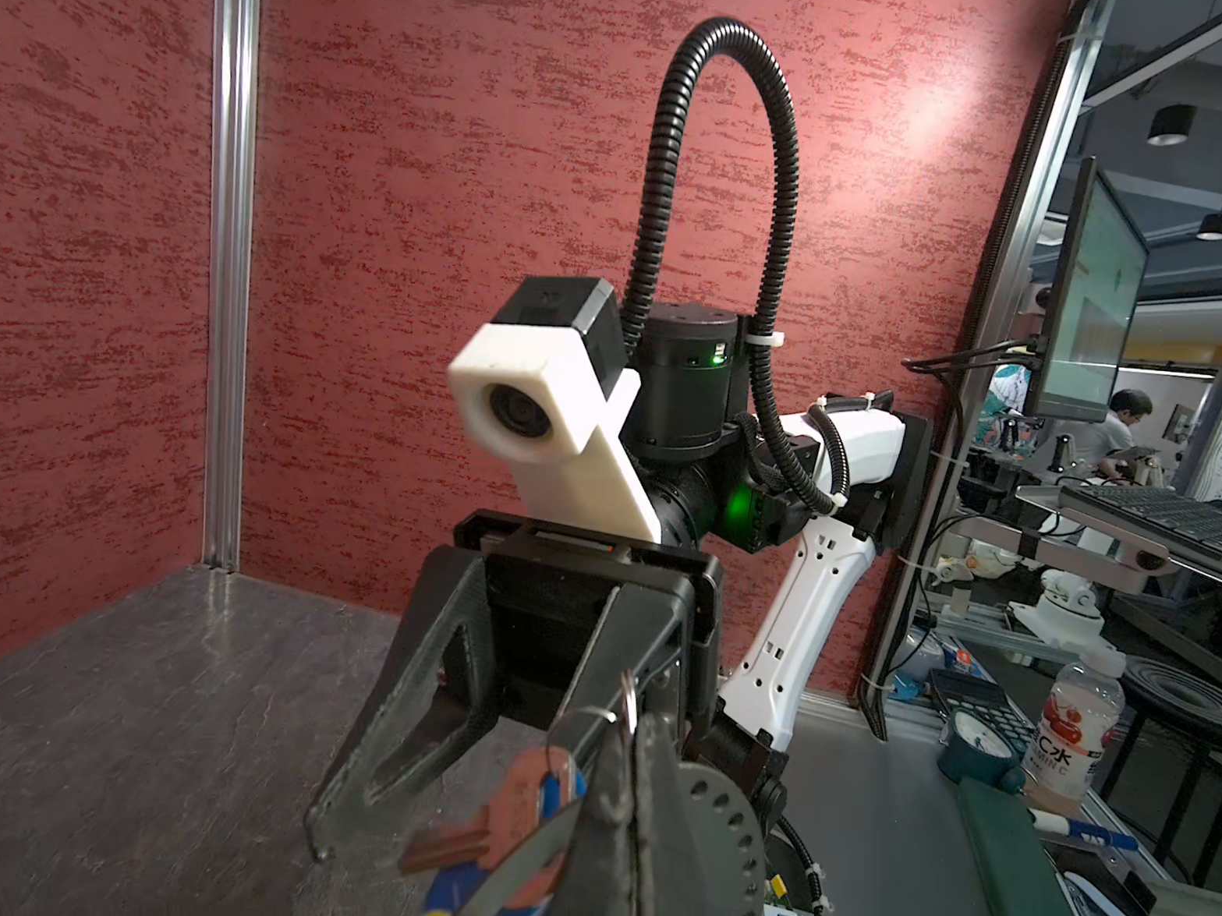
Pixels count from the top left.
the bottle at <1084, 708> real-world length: 0.21 meters
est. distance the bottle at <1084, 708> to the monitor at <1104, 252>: 0.49 meters
